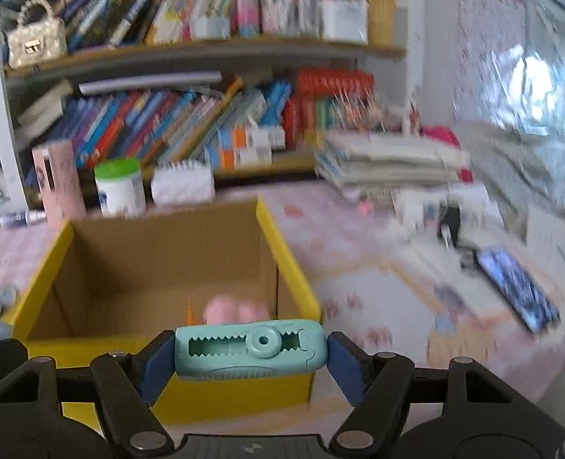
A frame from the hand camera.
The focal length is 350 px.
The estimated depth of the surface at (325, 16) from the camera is 0.67 m.
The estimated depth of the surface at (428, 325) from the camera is 0.40 m.
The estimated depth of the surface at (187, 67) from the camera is 0.75 m.
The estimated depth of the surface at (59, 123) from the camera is 0.66 m.
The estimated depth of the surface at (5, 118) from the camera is 0.54 m.
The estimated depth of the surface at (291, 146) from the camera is 0.87 m.
